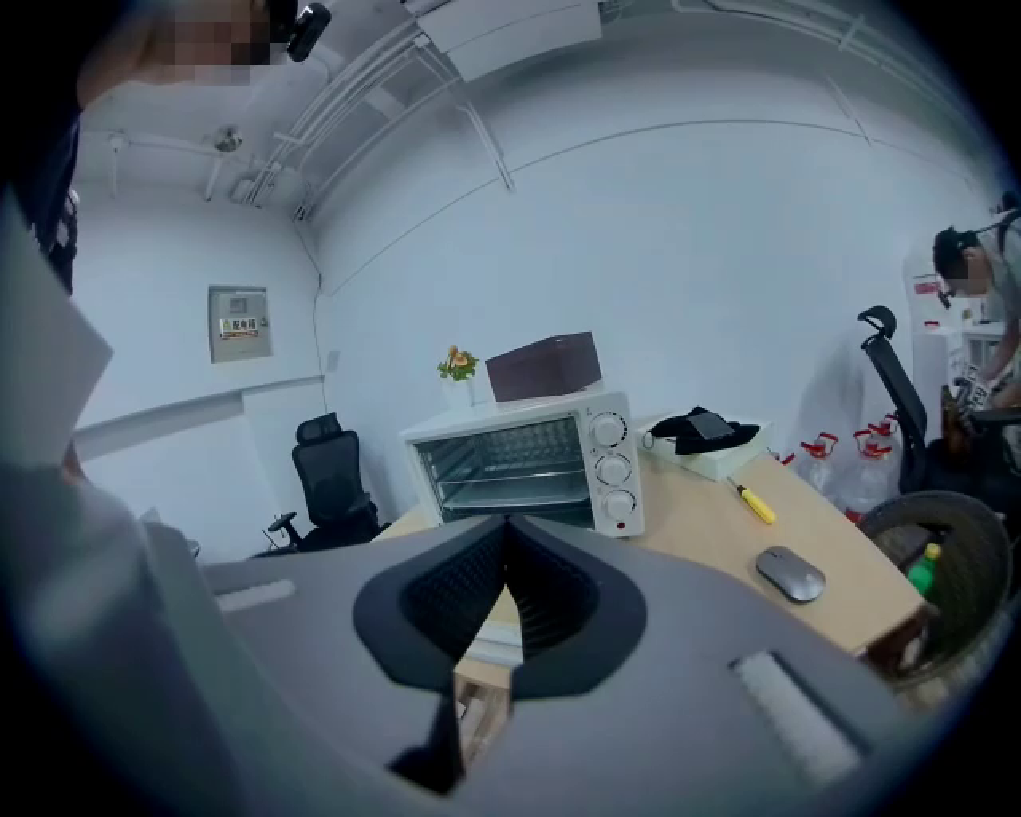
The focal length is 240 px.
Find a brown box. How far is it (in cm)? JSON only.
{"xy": [562, 364], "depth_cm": 38.4}
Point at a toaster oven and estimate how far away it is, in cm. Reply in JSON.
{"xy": [554, 458], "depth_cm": 58.9}
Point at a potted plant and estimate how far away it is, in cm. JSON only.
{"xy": [458, 367], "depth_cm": 56.6}
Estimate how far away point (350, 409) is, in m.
1.721
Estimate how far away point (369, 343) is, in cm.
151.7
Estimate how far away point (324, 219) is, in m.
1.474
